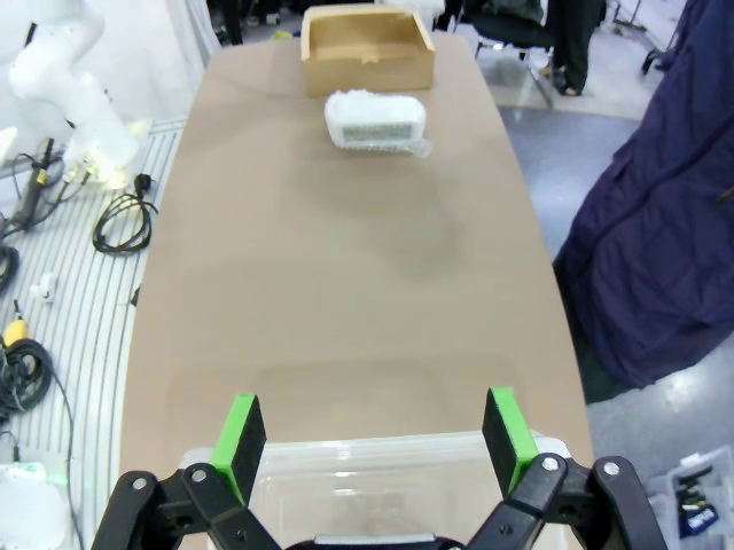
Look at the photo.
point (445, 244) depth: 57.9 centimeters.
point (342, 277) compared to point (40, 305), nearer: Point (342, 277).
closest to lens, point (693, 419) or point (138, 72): Point (693, 419).
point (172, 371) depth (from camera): 49.8 centimeters.
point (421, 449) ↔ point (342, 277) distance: 24.4 centimeters.
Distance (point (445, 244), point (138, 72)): 176.2 centimeters.
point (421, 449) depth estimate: 45.2 centimeters.
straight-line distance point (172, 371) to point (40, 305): 48.8 centimeters.
